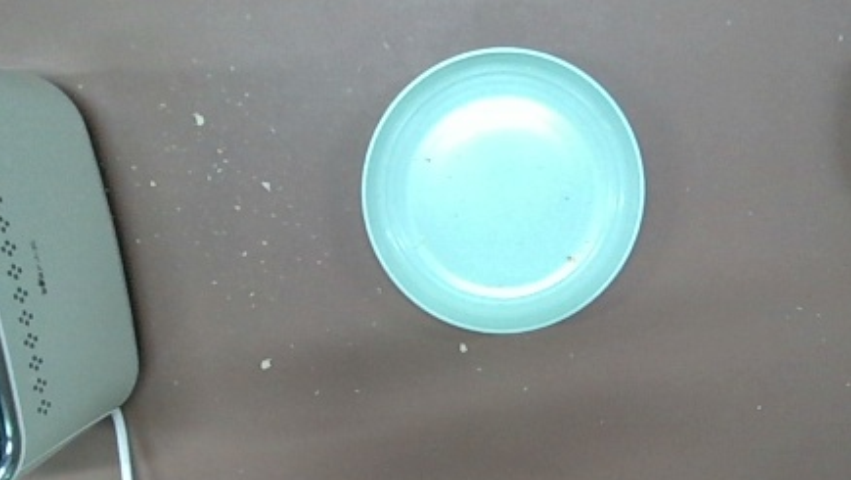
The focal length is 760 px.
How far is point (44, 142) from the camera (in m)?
0.466
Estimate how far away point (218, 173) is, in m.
0.550
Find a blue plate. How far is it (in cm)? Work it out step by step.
Position in the image: (503, 183)
Edges: (502, 49), (502, 332)
Size in pixels = 332 - 49 = 283 px
Real size ≈ 19.9 cm
Distance = focal length * real size / size in pixels = 760 * 19.9 / 283 = 53.4 cm
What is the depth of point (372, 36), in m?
0.532
